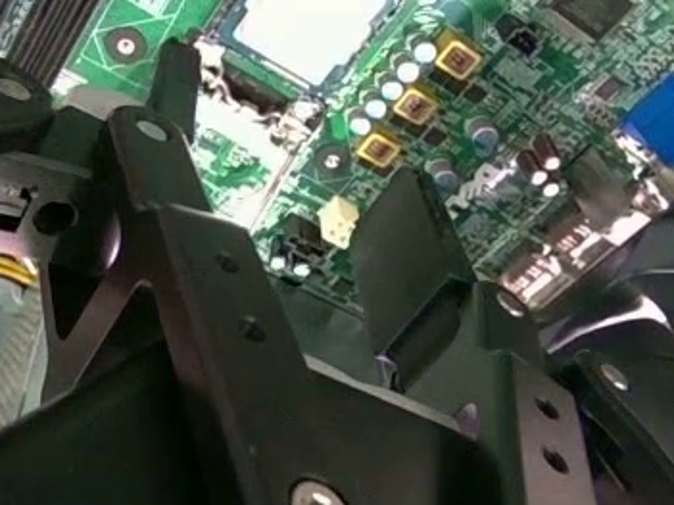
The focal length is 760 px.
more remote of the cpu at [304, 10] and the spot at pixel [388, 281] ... The cpu at [304, 10].
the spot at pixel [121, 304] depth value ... 9 centimetres.
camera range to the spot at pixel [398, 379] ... 13 centimetres.
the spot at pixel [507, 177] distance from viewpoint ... 26 centimetres.
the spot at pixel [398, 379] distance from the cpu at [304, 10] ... 12 centimetres.
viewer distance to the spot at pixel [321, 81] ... 22 centimetres.
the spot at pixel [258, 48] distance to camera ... 21 centimetres.
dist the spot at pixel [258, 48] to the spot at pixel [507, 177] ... 10 centimetres.
